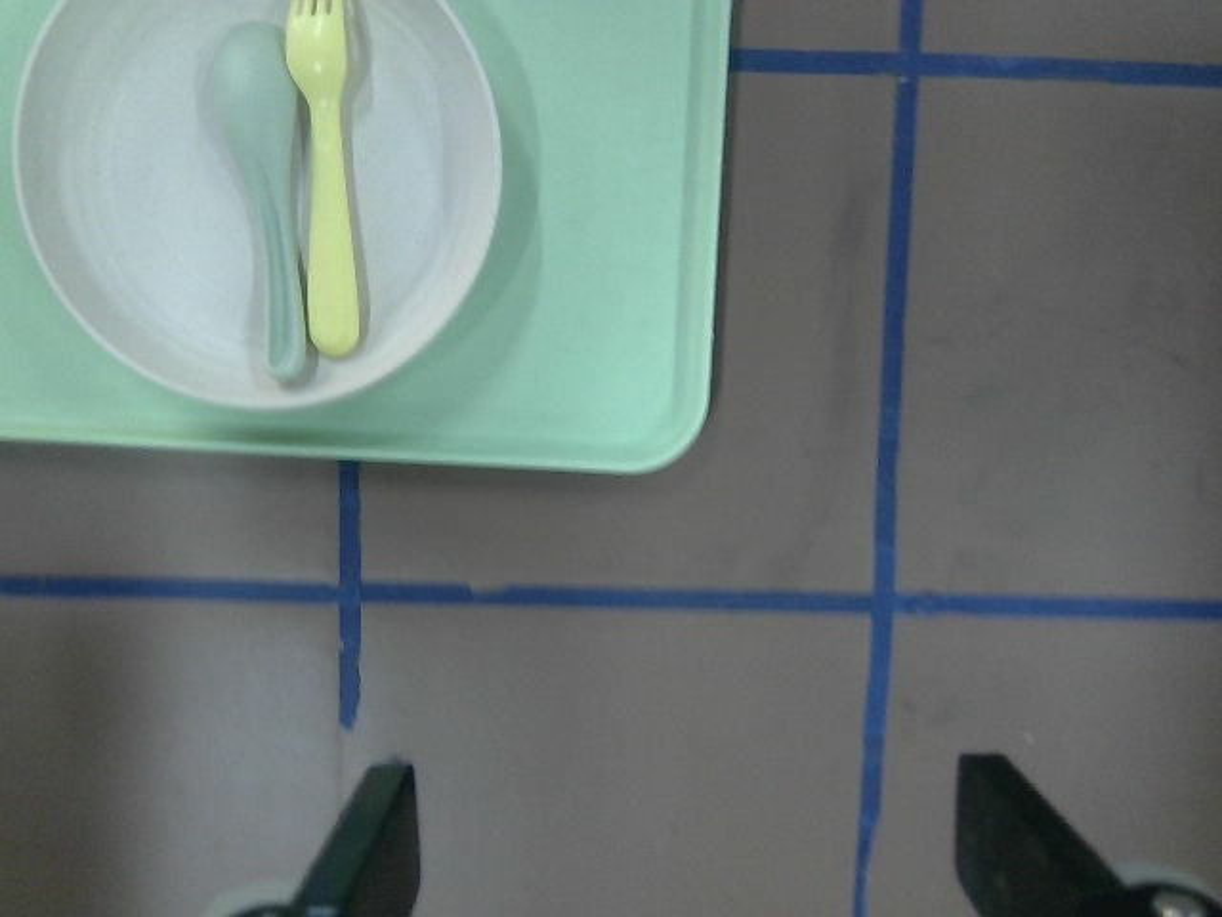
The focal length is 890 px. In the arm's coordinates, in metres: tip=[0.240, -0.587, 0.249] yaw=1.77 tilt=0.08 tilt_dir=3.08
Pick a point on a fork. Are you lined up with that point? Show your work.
Fork: pixel (316, 37)
Where the gripper would land: (635, 571)
Gap right in the image ≈ -0.128 m
Gap up in the image ≈ 0.231 m
Image right, in the arm's axes = (cos(yaw), sin(yaw)) = (cos(1.77), sin(1.77)) = (-0.198, 0.980)
Image up, in the arm's axes = (-sin(yaw), cos(yaw)) = (-0.980, -0.198)
Move = gap right × image right + gap up × image up = -0.128 × (-0.198, 0.980) + 0.231 × (-0.980, -0.198) = (-0.201, -0.171) m
Target = tip + move = (0.240, -0.587) + (-0.201, -0.171) = (0.039, -0.758) m
Distance to move = √((-0.201)² + (-0.171)²) = 0.264 m
Lined up (within 0.02 m)? 0.264 ≥ 0.02, so no
